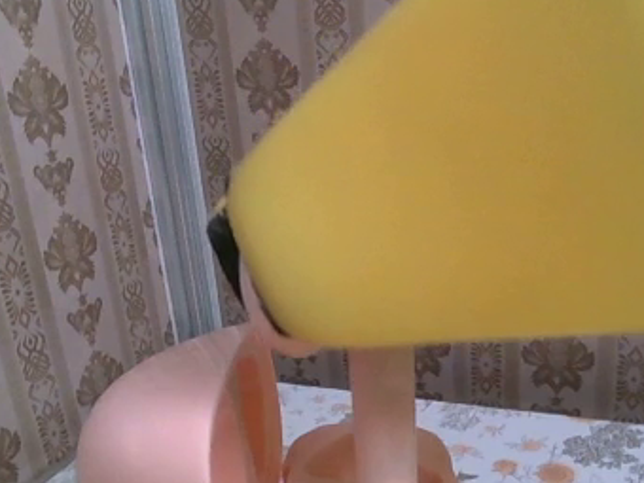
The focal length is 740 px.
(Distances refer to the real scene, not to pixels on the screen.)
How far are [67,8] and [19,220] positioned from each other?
0.640 feet

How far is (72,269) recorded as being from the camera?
689 millimetres

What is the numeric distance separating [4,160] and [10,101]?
0.159 ft

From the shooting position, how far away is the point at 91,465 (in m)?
0.062

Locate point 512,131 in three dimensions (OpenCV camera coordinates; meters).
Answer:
(0.012, -0.007, 0.046)

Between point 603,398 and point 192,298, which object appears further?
point 192,298

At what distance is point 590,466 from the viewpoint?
55.1 centimetres

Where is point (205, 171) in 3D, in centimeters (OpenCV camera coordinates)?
(-12.2, -7.2, 79.7)

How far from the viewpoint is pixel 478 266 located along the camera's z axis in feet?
0.159

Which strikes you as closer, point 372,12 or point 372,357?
point 372,357

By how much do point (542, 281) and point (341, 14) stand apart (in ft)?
2.206

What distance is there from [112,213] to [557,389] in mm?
467

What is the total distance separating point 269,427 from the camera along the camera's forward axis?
0.087 meters

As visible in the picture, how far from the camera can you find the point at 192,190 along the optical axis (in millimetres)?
796

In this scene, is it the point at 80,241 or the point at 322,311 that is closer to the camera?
the point at 322,311

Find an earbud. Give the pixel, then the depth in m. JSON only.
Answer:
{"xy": [383, 427], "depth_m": 0.072}

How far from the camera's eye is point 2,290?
0.617m

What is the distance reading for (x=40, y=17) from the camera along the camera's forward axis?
0.653 metres
